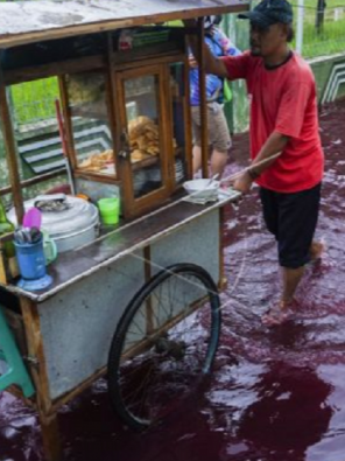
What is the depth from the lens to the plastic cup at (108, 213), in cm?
278.9
